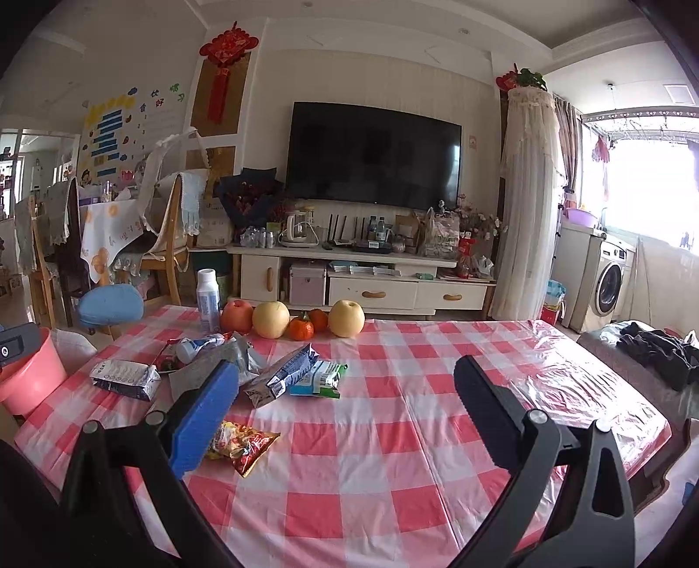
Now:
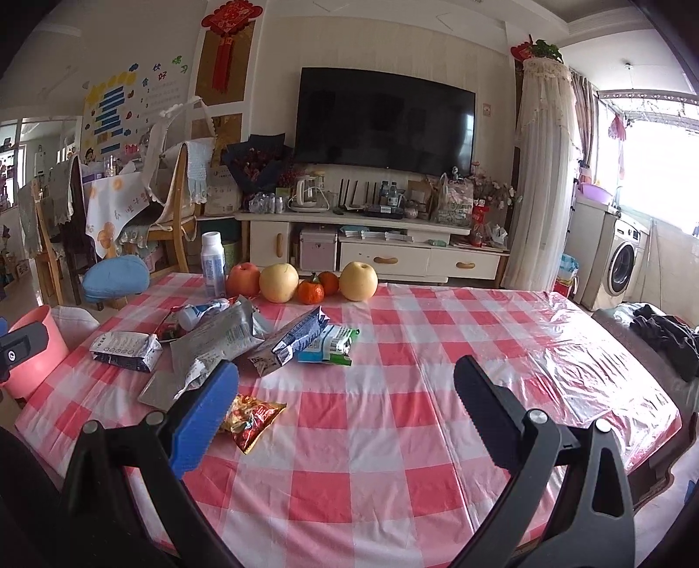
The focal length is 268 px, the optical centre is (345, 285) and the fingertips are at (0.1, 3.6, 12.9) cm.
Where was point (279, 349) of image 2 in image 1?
[273, 383]
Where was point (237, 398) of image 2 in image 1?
[235, 426]
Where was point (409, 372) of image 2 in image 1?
[394, 403]
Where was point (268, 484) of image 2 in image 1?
[264, 505]
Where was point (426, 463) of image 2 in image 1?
[410, 485]
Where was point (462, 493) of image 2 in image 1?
[446, 512]
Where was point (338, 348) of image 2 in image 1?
[328, 382]
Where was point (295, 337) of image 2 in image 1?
[287, 372]
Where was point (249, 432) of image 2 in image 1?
[247, 458]
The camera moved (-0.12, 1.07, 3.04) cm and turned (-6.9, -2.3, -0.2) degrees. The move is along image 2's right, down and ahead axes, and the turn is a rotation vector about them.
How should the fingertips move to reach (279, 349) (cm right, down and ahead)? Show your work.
In image 1: (273, 383)
Lens distortion: small
Corrected for the turn = (273, 383) rotated by (6.9, 2.3, 0.2) degrees = (286, 347)
Disparity in x = 286 - 279 = 7 px, too small to triangulate
Depth by eye ≈ 30.6 cm
Right of the camera ≈ -7.9 cm
Down from the camera ≈ 7.7 cm
From the fingertips = (right, down, depth) - fingertips = (-7.9, 7.7, 30.6) - (0.1, 3.6, 12.9) = (-8.0, 4.1, 17.7) cm
If I closed now, would that point be between the fingertips? no
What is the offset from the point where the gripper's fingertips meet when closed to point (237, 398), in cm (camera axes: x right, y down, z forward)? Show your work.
In image 1: (235, 426)
Lens distortion: too large to triangulate
Depth by eye ≈ 26.1 cm
Right of the camera ≈ -11.9 cm
Down from the camera ≈ 12.5 cm
From the fingertips = (right, down, depth) - fingertips = (-11.9, 12.5, 26.1) - (0.1, 3.6, 12.9) = (-12.0, 8.9, 13.2) cm
If I closed now, would that point be between the fingertips? no
